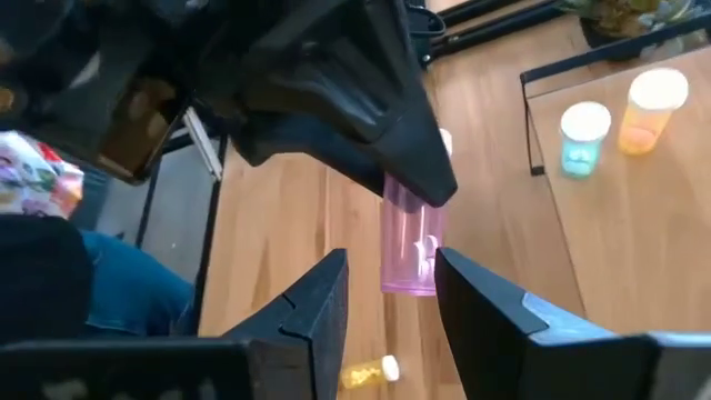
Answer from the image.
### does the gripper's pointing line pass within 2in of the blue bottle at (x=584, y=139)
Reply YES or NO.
NO

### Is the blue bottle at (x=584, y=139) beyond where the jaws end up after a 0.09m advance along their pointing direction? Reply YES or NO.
YES

